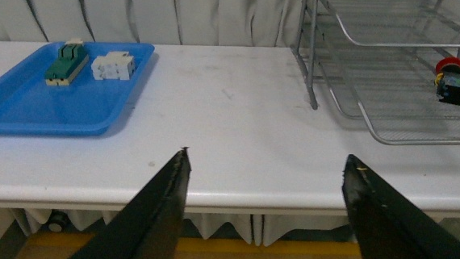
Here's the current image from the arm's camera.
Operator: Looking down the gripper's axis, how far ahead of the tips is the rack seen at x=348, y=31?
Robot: approximately 35.4 cm
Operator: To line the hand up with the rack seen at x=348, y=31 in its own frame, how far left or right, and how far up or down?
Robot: right 15.6 cm, then down 9.4 cm
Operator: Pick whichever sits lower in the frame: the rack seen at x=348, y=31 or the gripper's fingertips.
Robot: the gripper's fingertips
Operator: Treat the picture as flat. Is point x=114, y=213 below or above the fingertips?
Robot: below
